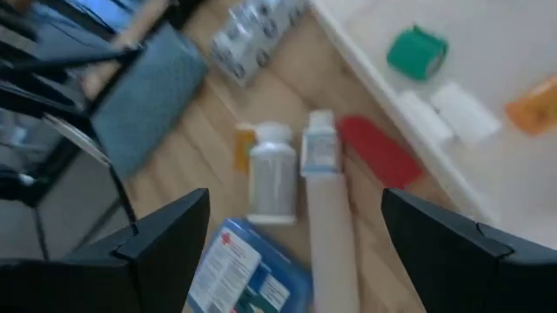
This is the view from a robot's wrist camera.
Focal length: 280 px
lens-to-spot at (262, 172) distance	36.5cm
depth at the spot at (177, 189)	50.4cm
the spot at (186, 120) to the spot at (262, 172) straight line	24.5cm
